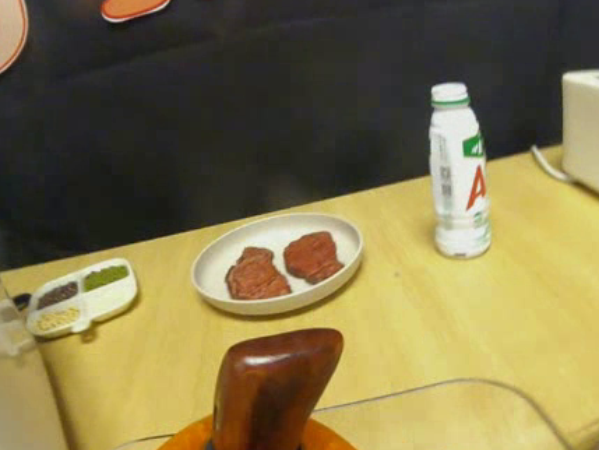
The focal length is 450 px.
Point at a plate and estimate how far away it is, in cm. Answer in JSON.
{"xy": [267, 234], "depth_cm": 59.6}
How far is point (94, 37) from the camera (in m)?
0.65
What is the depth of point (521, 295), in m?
0.35
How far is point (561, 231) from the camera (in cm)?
42.5
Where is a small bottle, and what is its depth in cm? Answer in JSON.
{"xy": [460, 157], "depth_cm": 39.3}
